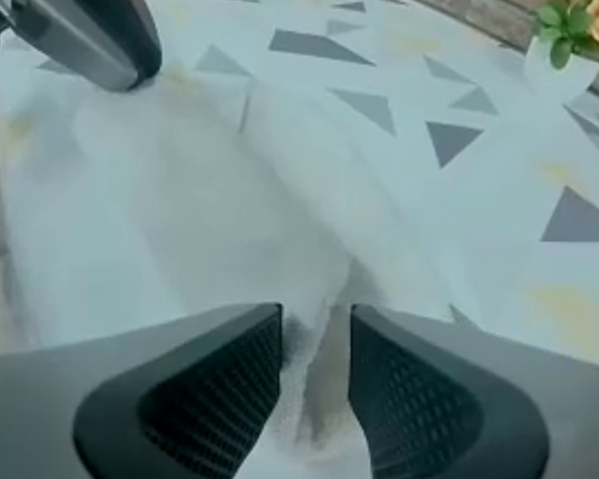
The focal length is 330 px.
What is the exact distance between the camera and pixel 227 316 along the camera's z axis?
105 millimetres

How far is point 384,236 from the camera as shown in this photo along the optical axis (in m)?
0.182

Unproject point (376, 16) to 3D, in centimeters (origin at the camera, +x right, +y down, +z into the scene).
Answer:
(10.9, -31.3, 39.4)

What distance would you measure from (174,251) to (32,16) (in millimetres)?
142

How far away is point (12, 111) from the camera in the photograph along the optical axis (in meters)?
0.206

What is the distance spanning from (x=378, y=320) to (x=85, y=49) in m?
0.191

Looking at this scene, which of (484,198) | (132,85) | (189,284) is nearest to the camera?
(189,284)

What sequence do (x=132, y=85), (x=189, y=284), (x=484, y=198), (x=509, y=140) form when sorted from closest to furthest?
1. (x=189, y=284)
2. (x=132, y=85)
3. (x=484, y=198)
4. (x=509, y=140)

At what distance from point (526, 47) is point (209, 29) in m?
0.454

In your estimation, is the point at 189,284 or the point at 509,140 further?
the point at 509,140

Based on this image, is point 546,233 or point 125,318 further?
point 546,233

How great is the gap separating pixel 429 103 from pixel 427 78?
5.1 cm

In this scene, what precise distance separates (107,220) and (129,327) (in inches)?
2.43

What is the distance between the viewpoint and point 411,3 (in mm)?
454

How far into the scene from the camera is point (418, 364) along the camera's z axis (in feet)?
0.258

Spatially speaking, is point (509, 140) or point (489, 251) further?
point (509, 140)

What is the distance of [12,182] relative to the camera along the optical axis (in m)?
0.175

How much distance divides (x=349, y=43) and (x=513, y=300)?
0.310 metres

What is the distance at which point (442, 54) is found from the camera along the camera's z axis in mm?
345

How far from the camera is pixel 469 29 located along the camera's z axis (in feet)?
1.365

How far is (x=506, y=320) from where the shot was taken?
16.3cm

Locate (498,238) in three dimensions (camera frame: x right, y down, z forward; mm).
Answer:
(123, 5, 193)

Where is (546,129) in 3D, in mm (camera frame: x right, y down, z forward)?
(251, -97, 273)
